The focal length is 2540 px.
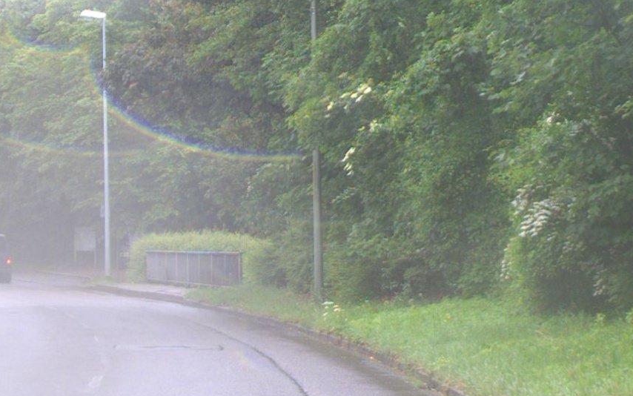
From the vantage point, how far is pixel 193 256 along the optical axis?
73.8 metres

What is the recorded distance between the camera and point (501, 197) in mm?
39752

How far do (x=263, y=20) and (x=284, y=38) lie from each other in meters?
4.63

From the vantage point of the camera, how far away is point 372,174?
4617 centimetres

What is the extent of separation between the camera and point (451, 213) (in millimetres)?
40245

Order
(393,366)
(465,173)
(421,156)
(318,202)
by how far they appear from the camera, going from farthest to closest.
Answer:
1. (318,202)
2. (421,156)
3. (465,173)
4. (393,366)

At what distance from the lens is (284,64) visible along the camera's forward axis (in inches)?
2035

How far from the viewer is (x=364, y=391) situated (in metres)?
24.2

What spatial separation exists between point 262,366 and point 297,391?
4.18m

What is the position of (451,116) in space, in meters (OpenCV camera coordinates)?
(2.14, -1.29, 40.35)

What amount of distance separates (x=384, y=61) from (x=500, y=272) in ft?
16.5

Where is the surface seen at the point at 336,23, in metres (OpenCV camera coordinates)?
(0.35, -3.13, 45.97)

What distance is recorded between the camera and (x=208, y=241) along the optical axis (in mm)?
78517

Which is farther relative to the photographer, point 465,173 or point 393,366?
point 465,173

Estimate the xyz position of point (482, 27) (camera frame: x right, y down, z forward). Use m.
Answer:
(2.53, -2.56, 38.67)

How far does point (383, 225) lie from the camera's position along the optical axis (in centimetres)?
4456

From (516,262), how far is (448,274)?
6.69 m

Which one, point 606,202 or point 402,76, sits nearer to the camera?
point 606,202

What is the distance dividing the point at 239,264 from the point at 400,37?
24.0 m

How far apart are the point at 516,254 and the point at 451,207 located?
51.7 inches

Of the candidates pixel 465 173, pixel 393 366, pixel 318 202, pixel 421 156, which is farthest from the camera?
pixel 318 202

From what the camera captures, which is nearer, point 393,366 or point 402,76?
point 393,366

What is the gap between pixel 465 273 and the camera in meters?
42.8
